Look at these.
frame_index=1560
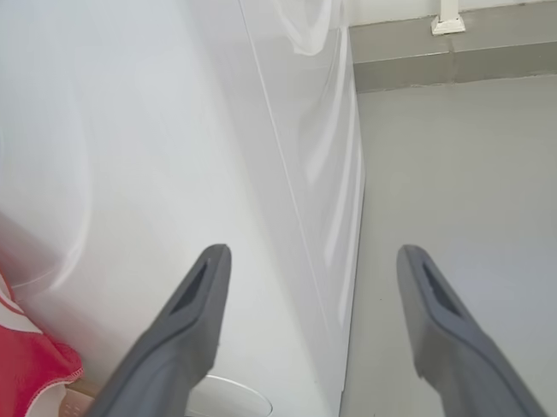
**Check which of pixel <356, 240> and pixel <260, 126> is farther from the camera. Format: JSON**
{"estimate": "pixel <356, 240>"}

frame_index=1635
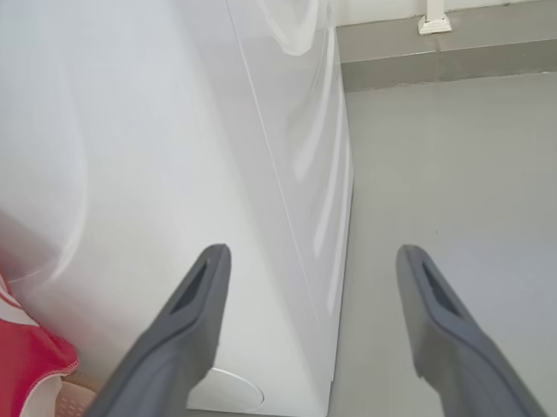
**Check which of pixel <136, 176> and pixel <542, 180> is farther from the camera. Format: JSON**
{"estimate": "pixel <542, 180>"}

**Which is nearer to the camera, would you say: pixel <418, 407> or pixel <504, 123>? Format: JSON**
{"estimate": "pixel <418, 407>"}

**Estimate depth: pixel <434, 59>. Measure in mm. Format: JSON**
{"estimate_mm": 776}

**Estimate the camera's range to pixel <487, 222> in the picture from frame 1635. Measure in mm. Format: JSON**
{"estimate_mm": 541}

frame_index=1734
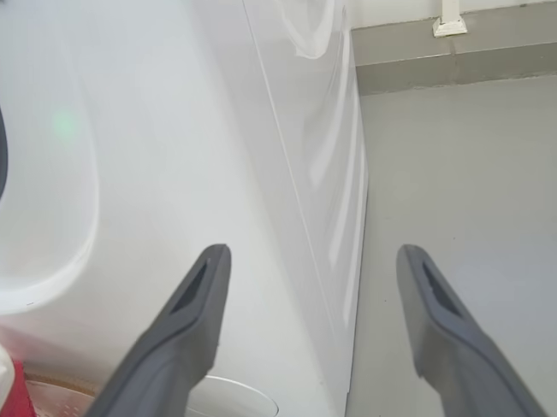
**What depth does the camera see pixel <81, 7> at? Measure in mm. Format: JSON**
{"estimate_mm": 151}

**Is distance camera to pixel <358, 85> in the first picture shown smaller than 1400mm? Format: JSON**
{"estimate": true}

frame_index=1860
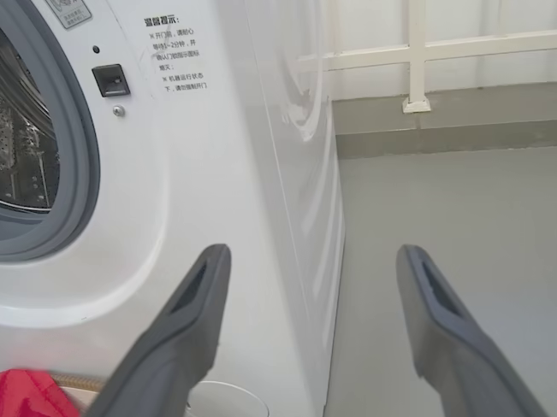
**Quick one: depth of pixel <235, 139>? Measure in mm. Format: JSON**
{"estimate_mm": 268}

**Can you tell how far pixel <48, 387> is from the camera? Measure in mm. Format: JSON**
{"estimate_mm": 465}

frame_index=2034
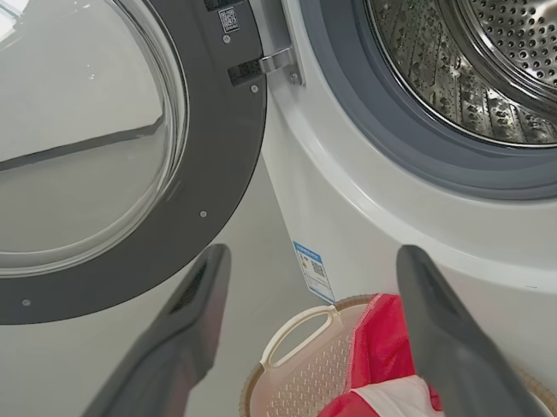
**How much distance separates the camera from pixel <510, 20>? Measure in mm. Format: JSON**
{"estimate_mm": 505}

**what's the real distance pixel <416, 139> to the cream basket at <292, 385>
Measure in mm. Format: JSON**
{"estimate_mm": 294}

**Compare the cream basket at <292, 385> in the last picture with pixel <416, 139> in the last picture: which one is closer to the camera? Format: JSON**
{"estimate": "pixel <416, 139> in the last picture"}

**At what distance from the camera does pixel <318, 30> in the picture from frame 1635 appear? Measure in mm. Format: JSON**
{"estimate_mm": 408}

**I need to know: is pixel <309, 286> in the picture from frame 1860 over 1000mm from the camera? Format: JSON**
{"estimate": false}

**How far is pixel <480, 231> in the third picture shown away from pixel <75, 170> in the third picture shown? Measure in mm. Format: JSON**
{"estimate_mm": 483}

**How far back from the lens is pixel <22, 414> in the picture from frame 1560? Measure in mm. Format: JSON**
{"estimate_mm": 299}

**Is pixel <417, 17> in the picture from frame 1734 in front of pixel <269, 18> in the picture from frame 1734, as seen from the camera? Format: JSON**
{"estimate": false}

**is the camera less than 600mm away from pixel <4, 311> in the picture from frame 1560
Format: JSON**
{"estimate": true}

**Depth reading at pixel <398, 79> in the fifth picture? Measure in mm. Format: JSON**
{"estimate_mm": 414}

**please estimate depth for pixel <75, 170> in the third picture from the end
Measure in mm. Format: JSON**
{"estimate_mm": 229}

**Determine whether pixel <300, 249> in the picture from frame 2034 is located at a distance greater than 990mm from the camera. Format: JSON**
{"estimate": false}

